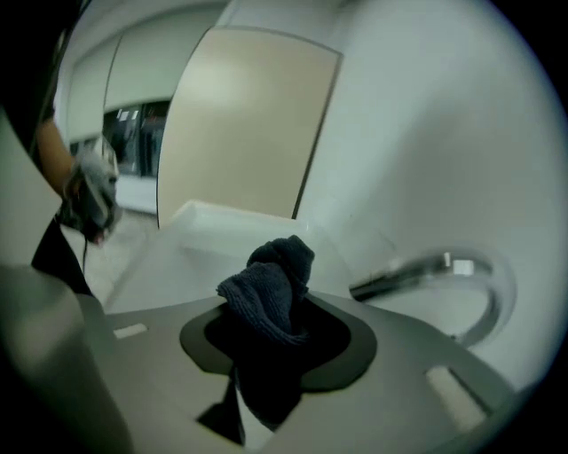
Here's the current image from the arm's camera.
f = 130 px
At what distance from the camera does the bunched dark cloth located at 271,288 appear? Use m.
Its depth is about 0.077 metres.

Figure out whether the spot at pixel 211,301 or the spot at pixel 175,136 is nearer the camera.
The spot at pixel 211,301 is closer.

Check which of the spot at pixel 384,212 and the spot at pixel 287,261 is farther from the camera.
That's the spot at pixel 384,212.

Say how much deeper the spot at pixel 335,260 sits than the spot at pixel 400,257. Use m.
Approximately 0.166 metres.

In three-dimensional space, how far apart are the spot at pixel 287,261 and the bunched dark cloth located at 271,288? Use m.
They're about 0.022 metres apart.

